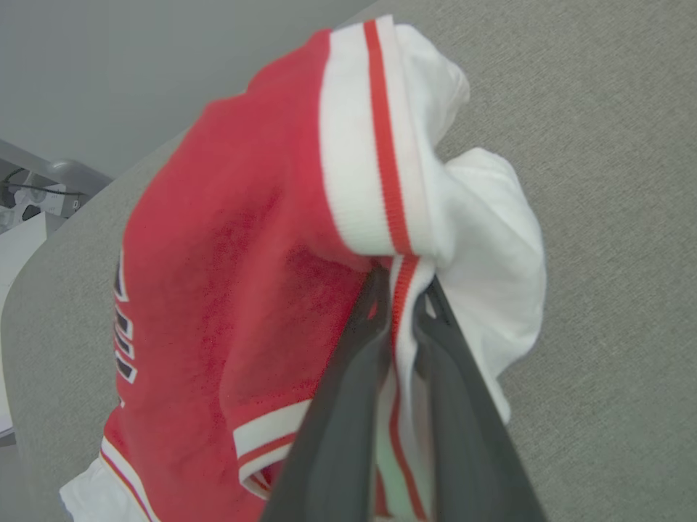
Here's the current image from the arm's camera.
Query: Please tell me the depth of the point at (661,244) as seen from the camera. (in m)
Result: The point at (661,244) sits about 0.201m away.
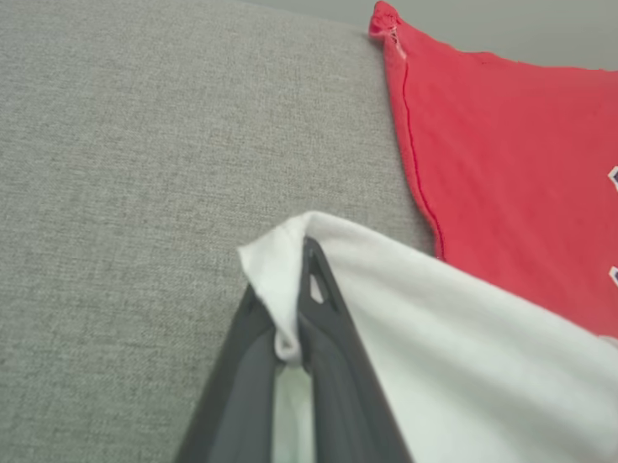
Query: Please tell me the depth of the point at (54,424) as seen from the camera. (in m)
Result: The point at (54,424) sits about 0.104m away.
